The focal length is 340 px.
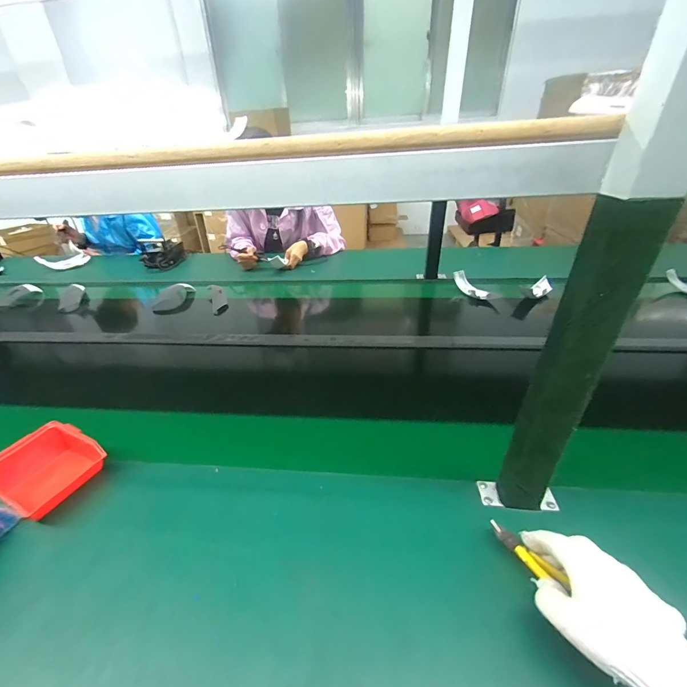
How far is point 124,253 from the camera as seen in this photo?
1.81 meters

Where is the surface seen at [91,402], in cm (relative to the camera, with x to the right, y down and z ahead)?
(-138.5, 32.8, 177.5)

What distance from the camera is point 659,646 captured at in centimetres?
29.2

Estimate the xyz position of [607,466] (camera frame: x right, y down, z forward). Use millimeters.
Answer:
(539, 256, 724)

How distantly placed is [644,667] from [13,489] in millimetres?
759

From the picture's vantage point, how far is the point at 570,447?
30.32 inches

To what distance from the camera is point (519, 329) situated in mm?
1144

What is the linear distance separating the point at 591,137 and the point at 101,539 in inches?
28.05

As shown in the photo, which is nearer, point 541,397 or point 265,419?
point 541,397

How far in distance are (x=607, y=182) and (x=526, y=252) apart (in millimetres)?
1431

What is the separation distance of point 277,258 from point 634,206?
1.24 meters

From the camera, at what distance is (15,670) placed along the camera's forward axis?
1.048 feet

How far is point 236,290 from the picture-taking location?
4.838 feet

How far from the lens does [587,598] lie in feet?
1.07

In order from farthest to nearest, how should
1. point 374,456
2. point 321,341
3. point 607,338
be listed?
point 321,341, point 374,456, point 607,338

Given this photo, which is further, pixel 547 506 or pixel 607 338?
pixel 547 506

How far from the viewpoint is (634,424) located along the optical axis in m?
1.78

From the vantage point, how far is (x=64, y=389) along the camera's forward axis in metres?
1.72

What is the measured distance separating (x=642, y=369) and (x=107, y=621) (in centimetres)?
197.4

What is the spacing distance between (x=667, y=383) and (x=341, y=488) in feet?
5.60

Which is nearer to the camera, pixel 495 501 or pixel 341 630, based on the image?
pixel 341 630

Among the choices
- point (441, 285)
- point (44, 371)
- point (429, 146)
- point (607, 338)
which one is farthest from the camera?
point (44, 371)

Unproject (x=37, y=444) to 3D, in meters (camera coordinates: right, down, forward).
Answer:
(-0.495, 0.164, 0.515)
